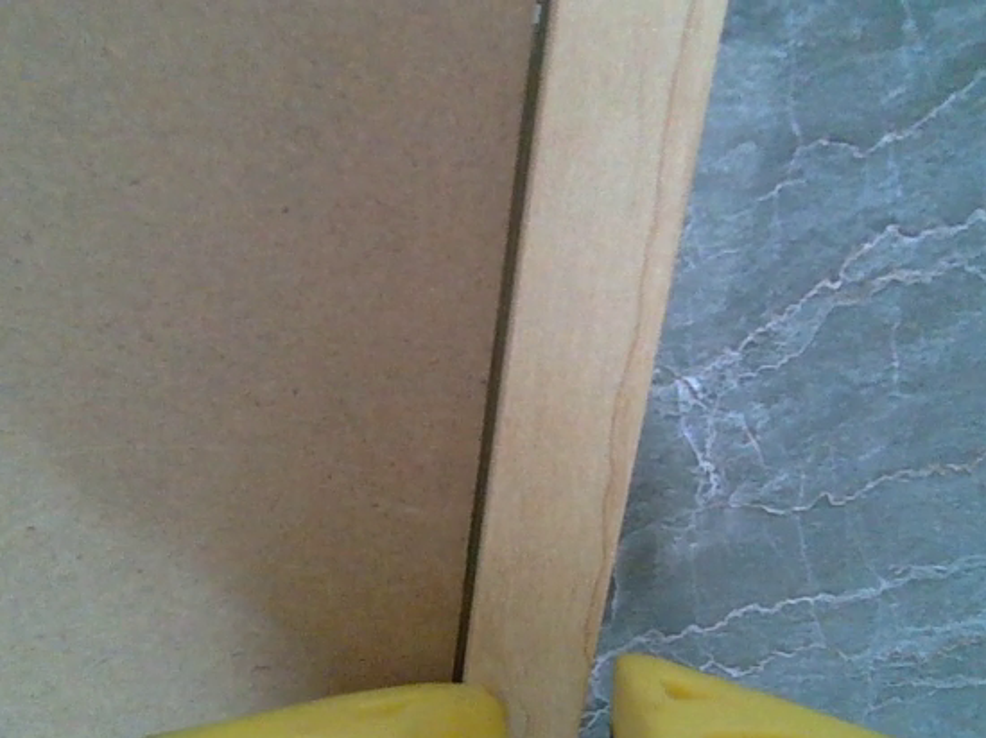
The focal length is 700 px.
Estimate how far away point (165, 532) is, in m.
0.08
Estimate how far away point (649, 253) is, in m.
0.07
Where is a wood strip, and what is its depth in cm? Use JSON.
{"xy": [626, 70], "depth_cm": 6.2}
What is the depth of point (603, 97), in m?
0.06
